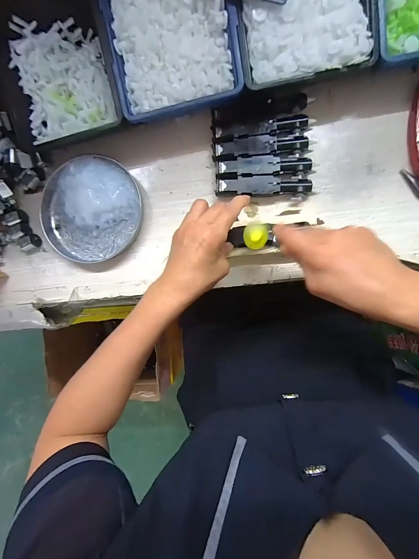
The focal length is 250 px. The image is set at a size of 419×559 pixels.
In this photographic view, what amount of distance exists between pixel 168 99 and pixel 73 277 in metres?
0.268

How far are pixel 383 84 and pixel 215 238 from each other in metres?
0.304

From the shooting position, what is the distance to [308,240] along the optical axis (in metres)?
0.227

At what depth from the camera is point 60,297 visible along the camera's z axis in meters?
0.376

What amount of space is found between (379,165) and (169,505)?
0.414 m

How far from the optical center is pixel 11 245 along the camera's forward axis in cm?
37.8

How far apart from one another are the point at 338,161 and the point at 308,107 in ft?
0.272

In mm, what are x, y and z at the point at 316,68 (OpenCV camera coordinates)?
(118, -233, 280)

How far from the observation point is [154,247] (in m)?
0.360

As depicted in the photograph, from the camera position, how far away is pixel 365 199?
1.067 ft

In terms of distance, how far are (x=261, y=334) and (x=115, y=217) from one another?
273 millimetres

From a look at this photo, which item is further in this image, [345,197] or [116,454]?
[116,454]

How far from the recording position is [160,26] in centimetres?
28.4

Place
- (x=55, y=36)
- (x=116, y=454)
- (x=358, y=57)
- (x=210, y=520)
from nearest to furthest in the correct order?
(x=210, y=520), (x=358, y=57), (x=55, y=36), (x=116, y=454)

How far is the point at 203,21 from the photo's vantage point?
28.3 cm

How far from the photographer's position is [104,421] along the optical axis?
0.875 feet

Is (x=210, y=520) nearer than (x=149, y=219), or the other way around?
(x=210, y=520)

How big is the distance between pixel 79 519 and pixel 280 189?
375 millimetres

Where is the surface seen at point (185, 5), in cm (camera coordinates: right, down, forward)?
(-2.6, -29.9, 27.8)

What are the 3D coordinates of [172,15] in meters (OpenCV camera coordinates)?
(-0.041, -0.291, 0.280)

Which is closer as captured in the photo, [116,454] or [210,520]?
[210,520]

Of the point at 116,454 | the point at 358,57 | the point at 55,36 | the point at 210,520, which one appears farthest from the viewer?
the point at 116,454

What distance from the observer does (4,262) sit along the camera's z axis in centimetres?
38.5
